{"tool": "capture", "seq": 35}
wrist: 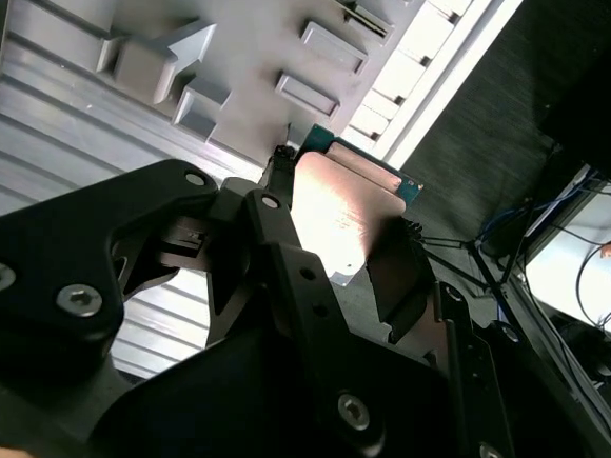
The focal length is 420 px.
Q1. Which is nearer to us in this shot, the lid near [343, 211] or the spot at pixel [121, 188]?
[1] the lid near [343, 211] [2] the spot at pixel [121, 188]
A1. 2

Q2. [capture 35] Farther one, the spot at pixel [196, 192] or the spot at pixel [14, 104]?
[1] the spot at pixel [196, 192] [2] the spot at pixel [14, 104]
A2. 2

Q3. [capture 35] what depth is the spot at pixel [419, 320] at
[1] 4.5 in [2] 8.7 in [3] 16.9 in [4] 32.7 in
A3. 1

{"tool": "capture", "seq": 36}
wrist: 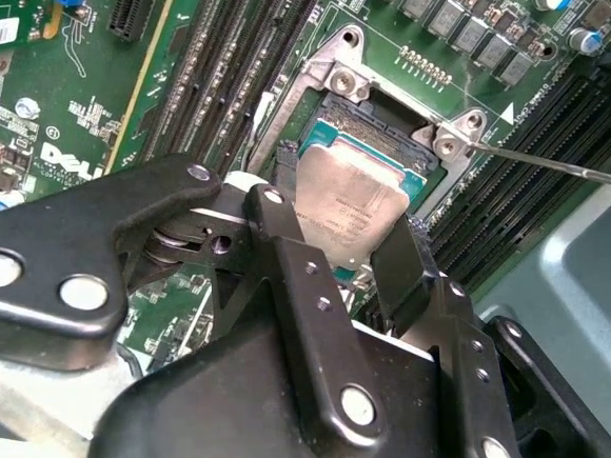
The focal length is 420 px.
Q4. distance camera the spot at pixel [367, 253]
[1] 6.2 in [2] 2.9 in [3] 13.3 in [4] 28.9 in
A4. 1

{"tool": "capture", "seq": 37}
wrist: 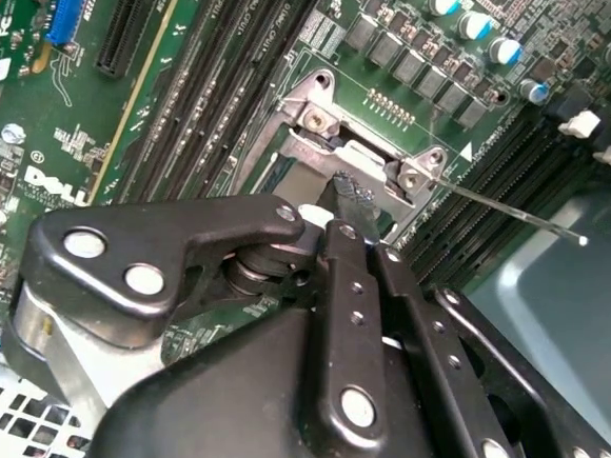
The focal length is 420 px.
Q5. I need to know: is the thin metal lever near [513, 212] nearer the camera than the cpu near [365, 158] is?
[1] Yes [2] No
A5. 1

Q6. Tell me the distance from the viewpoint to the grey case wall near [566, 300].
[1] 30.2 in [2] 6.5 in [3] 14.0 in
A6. 2

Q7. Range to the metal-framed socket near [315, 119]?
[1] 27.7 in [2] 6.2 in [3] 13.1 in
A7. 2

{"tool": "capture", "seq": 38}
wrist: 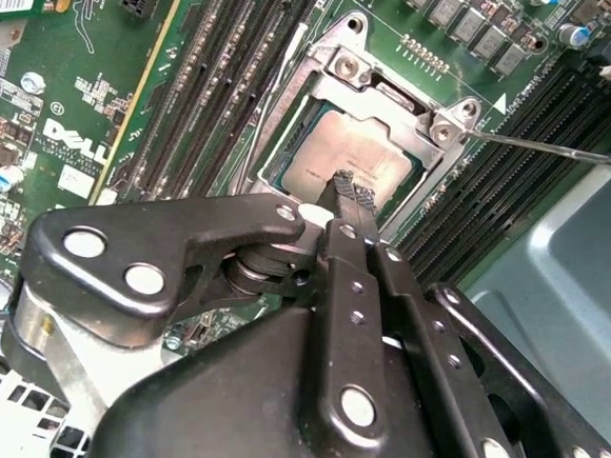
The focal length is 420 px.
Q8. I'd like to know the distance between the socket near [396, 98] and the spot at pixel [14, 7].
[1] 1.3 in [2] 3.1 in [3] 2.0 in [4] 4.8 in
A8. 4

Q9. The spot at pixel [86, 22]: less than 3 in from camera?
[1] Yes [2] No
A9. 2

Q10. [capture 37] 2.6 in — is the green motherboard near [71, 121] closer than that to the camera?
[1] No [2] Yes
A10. 1

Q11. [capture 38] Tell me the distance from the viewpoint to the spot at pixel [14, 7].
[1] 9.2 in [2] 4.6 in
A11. 2

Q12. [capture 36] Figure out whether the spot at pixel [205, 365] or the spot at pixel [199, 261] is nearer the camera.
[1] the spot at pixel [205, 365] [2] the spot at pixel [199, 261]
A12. 1

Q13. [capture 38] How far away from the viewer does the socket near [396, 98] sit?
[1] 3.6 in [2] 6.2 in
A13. 2

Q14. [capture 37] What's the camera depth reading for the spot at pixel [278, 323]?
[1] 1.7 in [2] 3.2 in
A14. 2

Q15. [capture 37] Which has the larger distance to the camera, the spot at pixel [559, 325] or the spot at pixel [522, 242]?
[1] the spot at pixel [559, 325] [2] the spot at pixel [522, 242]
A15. 2

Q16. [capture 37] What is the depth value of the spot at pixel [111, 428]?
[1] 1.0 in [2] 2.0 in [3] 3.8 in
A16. 2

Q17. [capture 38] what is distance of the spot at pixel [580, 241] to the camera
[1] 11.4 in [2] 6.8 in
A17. 2

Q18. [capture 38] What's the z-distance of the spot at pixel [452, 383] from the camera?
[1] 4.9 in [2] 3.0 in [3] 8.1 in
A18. 2

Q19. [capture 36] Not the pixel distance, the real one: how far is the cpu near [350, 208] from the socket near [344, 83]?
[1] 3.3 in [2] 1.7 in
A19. 2

